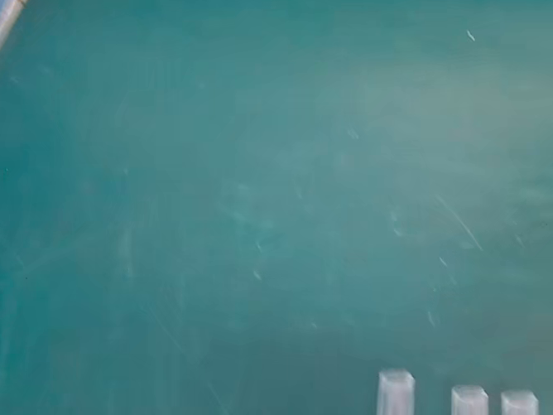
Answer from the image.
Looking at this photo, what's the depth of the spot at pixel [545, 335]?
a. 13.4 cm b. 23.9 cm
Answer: b. 23.9 cm
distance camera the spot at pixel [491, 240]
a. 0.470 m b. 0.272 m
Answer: b. 0.272 m
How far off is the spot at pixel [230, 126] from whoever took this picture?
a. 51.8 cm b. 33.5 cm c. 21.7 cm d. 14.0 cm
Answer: b. 33.5 cm
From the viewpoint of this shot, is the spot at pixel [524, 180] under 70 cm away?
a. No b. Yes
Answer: b. Yes
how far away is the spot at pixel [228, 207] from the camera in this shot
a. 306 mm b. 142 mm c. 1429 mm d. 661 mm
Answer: a. 306 mm
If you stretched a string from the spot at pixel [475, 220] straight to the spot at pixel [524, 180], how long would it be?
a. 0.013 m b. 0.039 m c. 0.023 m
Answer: b. 0.039 m
